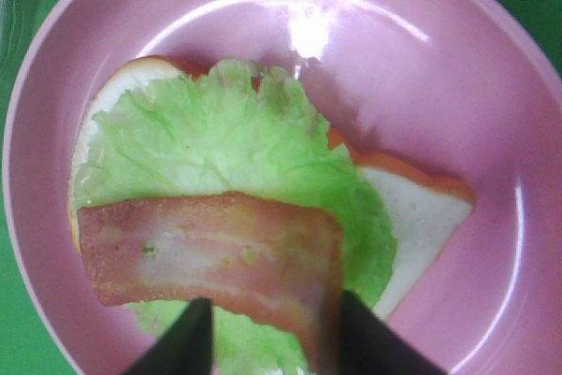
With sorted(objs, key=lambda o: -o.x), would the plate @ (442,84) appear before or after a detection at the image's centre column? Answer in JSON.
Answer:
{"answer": "before"}
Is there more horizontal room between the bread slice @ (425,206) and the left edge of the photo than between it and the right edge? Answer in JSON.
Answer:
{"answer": "yes"}
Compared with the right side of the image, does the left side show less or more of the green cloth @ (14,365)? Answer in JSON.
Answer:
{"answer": "more"}
